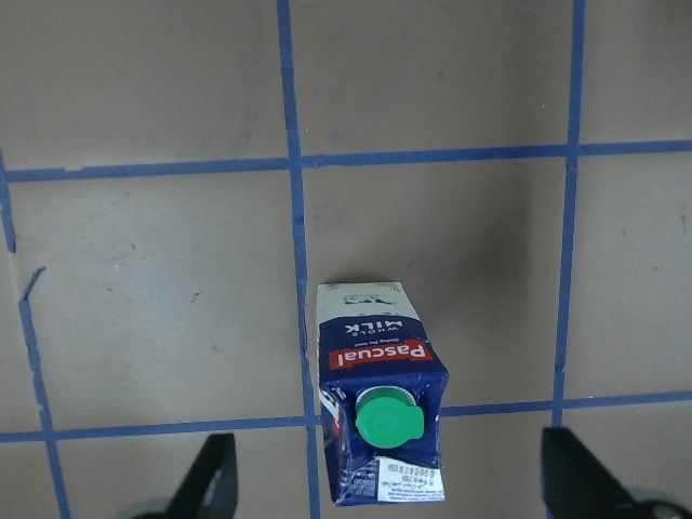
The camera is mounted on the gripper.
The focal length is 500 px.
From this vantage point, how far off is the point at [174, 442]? ~476 mm
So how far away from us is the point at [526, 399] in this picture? ~481 mm
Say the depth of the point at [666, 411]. ~490 mm
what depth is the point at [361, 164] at ~425 mm
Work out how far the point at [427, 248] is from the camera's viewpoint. ~444 mm
